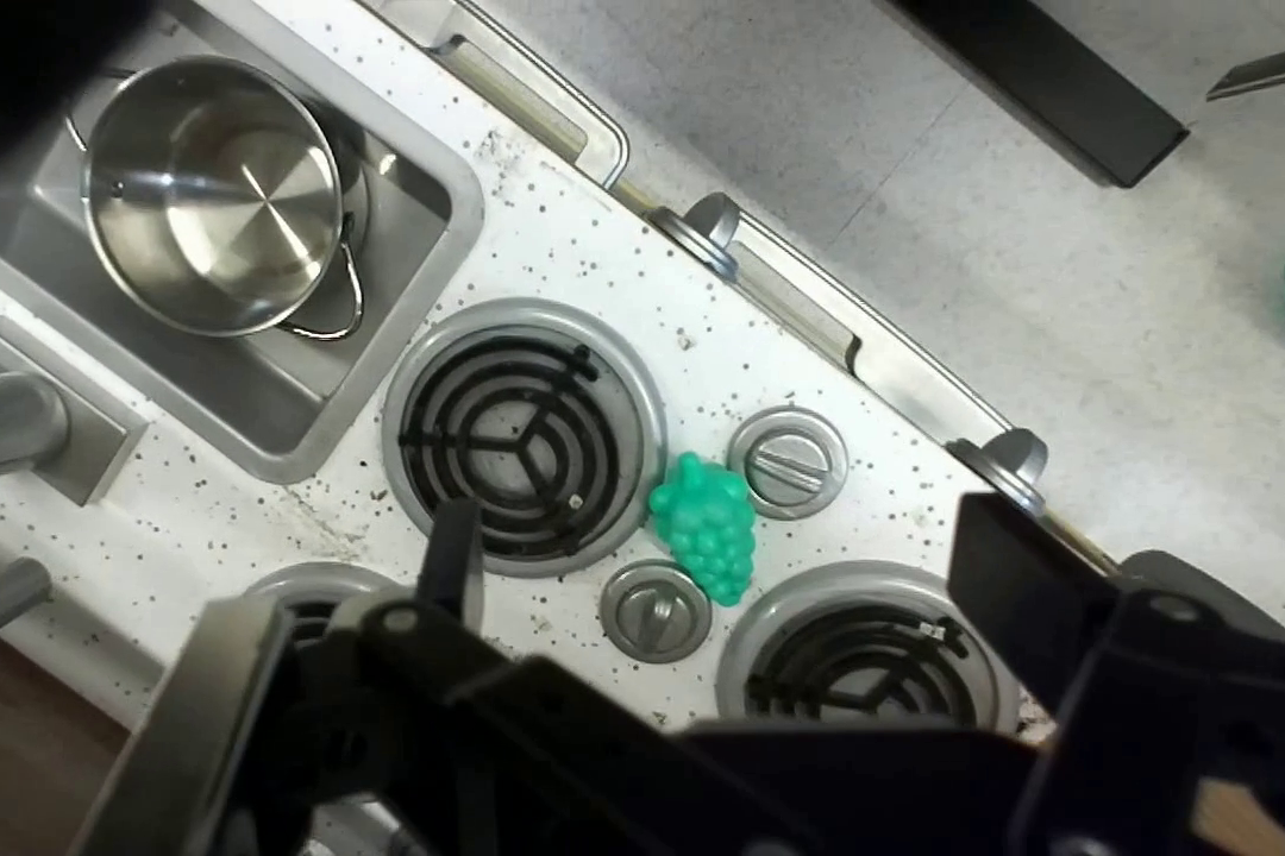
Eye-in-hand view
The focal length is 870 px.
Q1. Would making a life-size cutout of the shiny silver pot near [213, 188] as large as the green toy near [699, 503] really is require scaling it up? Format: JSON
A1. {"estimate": "no"}

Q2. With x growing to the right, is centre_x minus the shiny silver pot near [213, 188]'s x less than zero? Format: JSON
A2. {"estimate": "no"}

